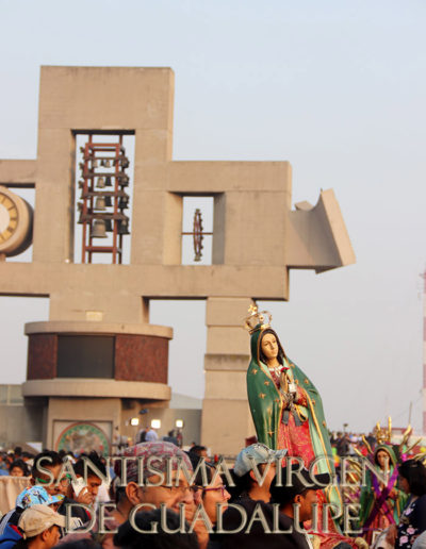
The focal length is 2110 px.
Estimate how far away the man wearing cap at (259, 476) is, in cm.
1111.9
